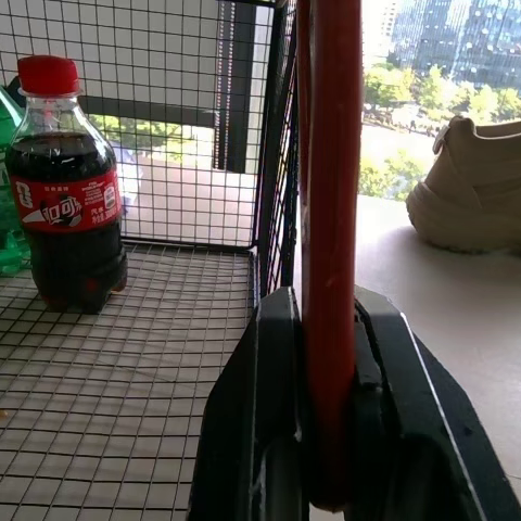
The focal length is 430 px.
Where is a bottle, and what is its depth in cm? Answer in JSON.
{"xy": [60, 162], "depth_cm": 23.1}
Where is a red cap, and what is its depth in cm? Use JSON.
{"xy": [45, 75], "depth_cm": 21.8}
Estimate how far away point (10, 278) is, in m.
0.309
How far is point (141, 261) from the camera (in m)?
0.351
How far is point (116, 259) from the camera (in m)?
0.283
